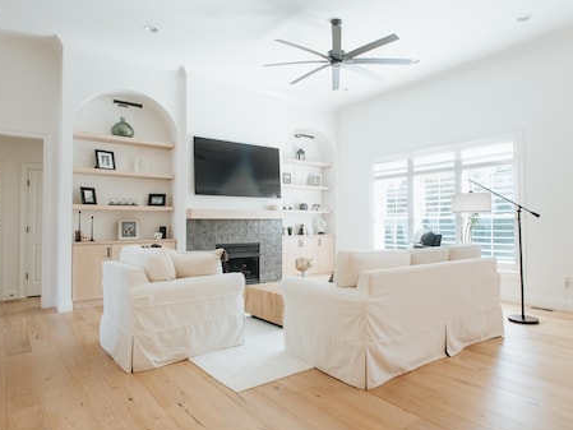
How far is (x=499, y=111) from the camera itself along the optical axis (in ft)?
16.5

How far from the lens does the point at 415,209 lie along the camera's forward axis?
6228mm

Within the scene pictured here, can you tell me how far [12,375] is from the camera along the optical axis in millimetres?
2881

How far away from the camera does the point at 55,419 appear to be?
87.8 inches

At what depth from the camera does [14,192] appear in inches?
227

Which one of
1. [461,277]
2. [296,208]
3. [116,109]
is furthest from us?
[296,208]

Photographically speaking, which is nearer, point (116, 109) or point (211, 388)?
point (211, 388)

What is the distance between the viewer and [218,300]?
323 centimetres

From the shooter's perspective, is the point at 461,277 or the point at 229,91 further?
the point at 229,91

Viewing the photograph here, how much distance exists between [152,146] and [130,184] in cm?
65

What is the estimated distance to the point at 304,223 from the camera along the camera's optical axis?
7.52 metres

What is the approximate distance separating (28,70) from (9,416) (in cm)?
454

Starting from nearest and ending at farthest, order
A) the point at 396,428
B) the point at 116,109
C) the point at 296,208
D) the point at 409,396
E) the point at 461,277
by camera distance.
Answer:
1. the point at 396,428
2. the point at 409,396
3. the point at 461,277
4. the point at 116,109
5. the point at 296,208

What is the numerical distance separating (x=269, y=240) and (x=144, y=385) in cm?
404

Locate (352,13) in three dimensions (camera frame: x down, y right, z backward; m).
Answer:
(-2.17, 0.72, -4.02)

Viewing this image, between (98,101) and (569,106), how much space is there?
243 inches

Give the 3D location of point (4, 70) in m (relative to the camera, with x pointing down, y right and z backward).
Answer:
(-1.82, -3.55, -5.00)

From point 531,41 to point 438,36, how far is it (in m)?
1.24

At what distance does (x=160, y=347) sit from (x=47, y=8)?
3758mm

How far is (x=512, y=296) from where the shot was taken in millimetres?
4892

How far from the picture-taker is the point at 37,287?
591cm

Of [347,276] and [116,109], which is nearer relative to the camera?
[347,276]

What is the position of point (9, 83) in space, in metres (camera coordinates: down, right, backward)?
(-1.68, -3.51, -5.03)
